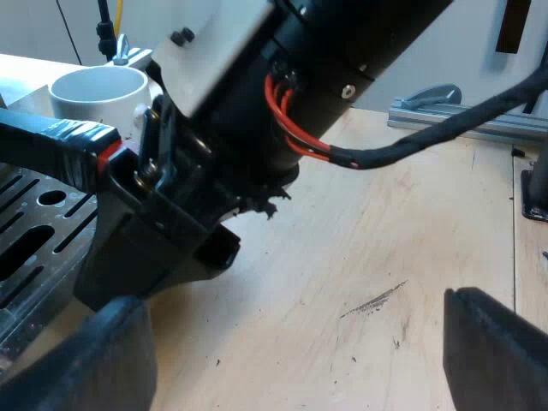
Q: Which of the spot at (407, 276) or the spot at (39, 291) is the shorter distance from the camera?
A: The spot at (39, 291).
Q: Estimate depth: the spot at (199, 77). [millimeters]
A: 193 millimetres, roughly.
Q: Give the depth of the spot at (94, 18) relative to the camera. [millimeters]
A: Somewhere near 1308 millimetres.
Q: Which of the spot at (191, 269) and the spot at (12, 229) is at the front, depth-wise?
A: That's the spot at (191, 269).
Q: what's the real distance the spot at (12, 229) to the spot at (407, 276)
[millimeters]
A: I get 277 millimetres.
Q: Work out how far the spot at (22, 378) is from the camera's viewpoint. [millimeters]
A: Its depth is about 83 millimetres.
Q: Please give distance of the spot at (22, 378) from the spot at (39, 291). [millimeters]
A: They're about 233 millimetres apart.
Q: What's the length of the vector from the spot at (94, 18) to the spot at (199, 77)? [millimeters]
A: It's about 1278 millimetres.
